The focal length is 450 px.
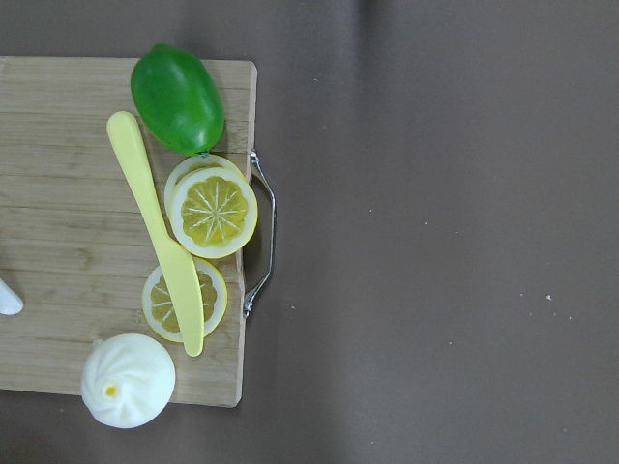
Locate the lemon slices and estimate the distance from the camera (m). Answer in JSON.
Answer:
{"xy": [213, 213], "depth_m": 0.294}

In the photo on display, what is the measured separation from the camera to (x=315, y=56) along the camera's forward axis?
32.1 centimetres

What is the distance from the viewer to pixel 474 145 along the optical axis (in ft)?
1.027

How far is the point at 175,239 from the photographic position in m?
0.306

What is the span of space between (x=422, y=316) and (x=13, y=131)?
1.063 ft

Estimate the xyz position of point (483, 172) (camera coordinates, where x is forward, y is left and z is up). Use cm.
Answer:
(31.3, -12.0, 4.1)

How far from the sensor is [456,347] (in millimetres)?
311

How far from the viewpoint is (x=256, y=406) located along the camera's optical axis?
1.046 feet

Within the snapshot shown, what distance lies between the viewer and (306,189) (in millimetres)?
320

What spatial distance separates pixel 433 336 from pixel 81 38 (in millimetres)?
336

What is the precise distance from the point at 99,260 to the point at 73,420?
120mm

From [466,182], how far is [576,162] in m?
0.076

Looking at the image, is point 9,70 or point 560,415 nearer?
point 560,415

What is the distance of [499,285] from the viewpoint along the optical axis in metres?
0.311

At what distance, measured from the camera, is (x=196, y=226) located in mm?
295

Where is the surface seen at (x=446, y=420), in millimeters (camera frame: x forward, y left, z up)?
(311, -94, -133)
